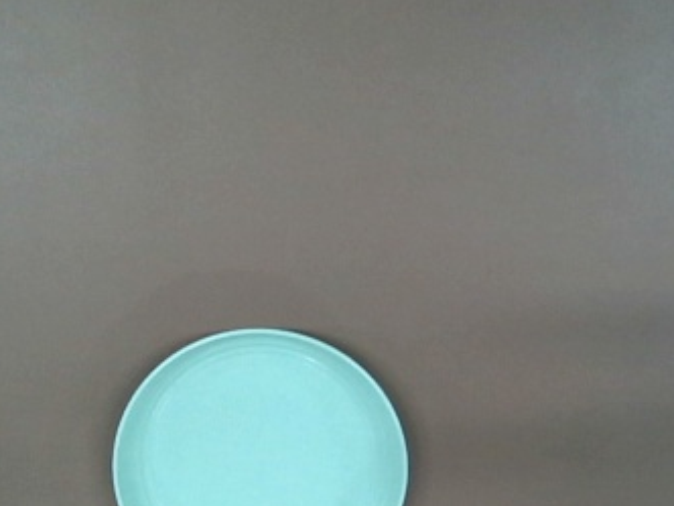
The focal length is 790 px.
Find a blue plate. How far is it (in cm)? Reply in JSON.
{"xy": [262, 458], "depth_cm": 54.9}
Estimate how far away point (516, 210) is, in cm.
52.1
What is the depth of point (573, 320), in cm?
53.7
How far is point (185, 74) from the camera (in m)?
0.500
